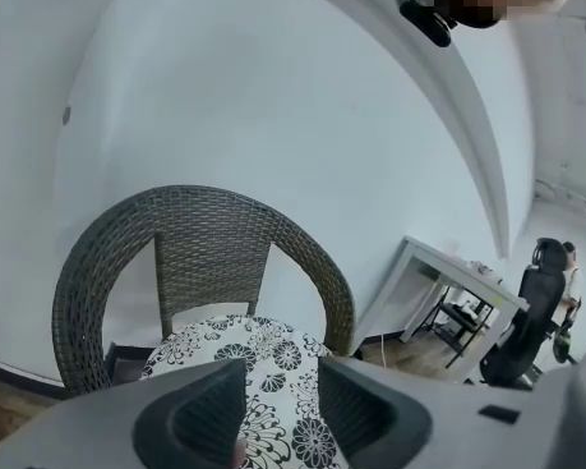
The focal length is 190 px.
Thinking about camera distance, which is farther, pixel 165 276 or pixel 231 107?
pixel 231 107

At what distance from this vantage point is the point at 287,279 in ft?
2.088

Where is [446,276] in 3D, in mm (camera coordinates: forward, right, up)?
(789, 743, -181)

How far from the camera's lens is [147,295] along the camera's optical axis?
1.458 ft

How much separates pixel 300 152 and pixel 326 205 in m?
0.182

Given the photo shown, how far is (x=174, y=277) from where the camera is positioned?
12.50 inches

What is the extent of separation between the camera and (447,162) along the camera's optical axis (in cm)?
84.7

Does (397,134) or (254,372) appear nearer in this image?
(254,372)

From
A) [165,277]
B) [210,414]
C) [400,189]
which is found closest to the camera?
[210,414]

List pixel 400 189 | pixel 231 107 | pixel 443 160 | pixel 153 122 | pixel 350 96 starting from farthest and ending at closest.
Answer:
pixel 443 160 → pixel 400 189 → pixel 350 96 → pixel 231 107 → pixel 153 122

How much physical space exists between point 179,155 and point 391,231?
82.3cm

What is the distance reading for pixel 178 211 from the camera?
318 millimetres

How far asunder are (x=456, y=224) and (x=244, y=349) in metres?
1.478

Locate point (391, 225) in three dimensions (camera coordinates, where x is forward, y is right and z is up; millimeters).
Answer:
(795, 423, 45)

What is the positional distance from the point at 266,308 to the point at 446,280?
2.837 ft

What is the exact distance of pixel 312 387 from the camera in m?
0.307

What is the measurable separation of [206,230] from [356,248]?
1.882ft

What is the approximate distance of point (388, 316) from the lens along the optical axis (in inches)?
44.32

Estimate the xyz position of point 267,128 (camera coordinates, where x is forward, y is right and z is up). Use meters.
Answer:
(0.463, -0.061, 0.270)

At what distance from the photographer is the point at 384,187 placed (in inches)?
27.68

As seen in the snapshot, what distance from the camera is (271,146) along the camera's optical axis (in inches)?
19.03

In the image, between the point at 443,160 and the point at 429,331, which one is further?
the point at 429,331

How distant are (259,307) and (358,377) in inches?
24.01
